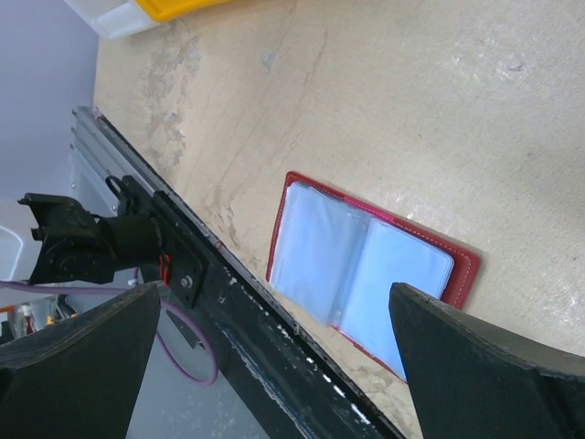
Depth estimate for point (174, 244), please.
Around 17.6 in.
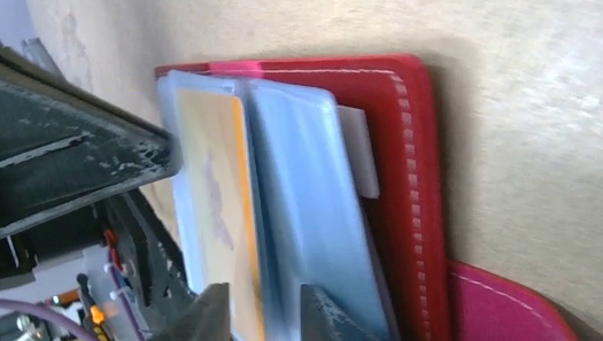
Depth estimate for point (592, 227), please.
Around 3.0 in.
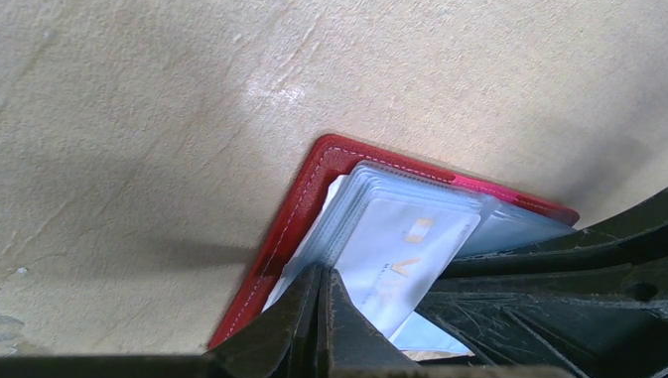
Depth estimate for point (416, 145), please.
Around 5.7 in.
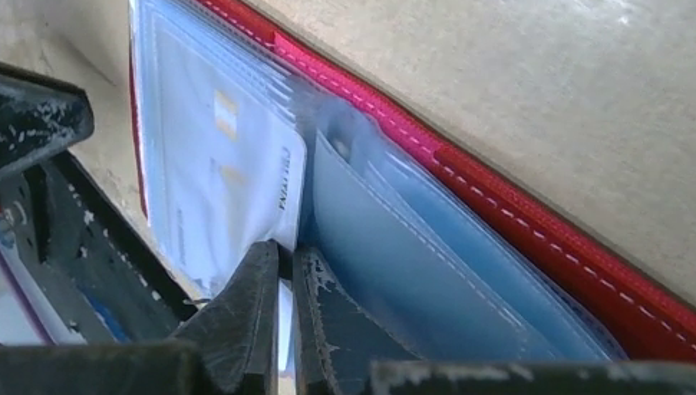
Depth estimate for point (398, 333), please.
Around 5.1 in.
